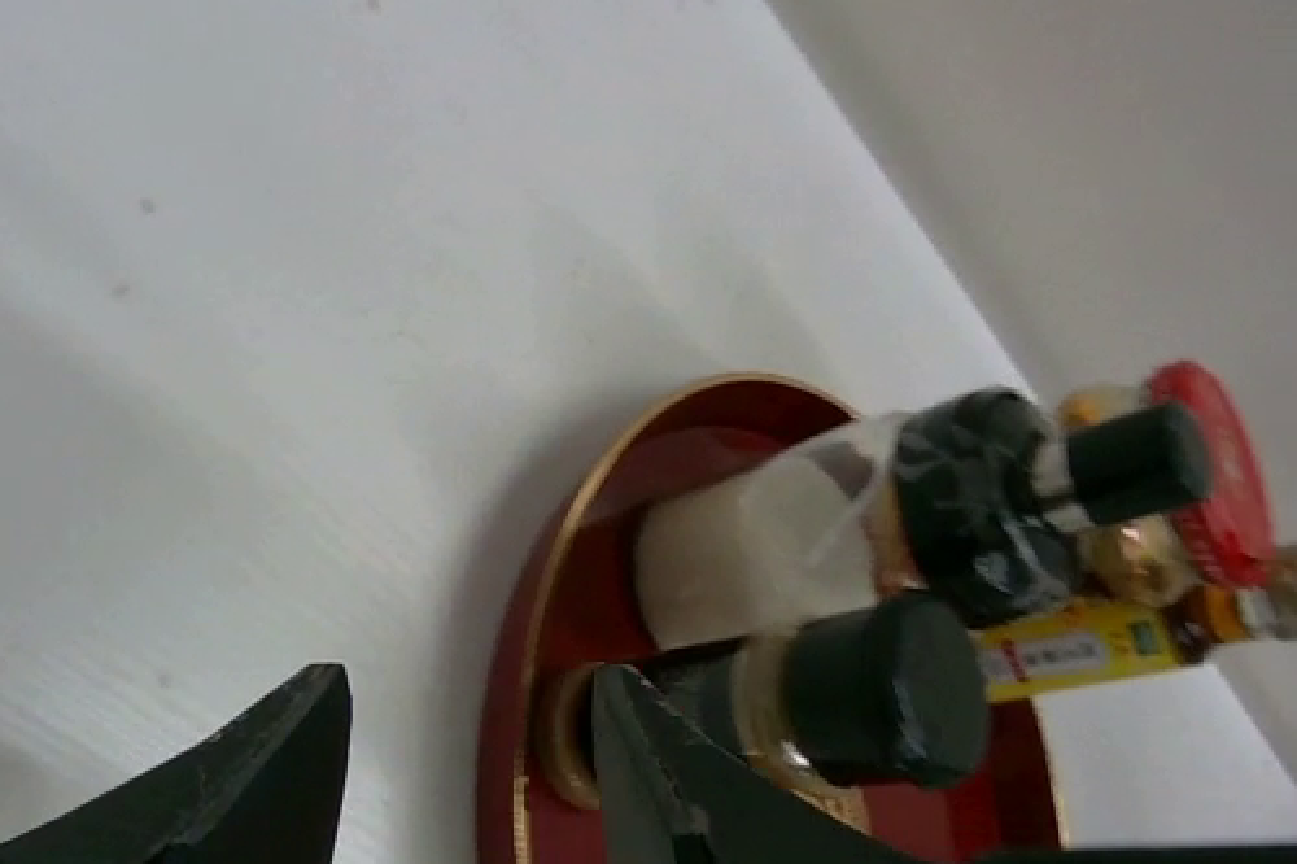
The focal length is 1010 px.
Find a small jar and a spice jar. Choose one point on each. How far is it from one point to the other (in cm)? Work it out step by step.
Small jar: pixel (1150, 559), depth ≈ 26.9 cm
Spice jar: pixel (961, 496), depth ≈ 23.2 cm
Offset across the image ≈ 7.0 cm
Depth offset = 26.9 − 23.2 = 3.7 cm
Distance = √(offset across the image² + depth offset²) = √(7.0² + 3.7²) = 7.9 cm
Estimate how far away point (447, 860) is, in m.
0.24
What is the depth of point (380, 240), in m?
0.28
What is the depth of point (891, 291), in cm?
48.6
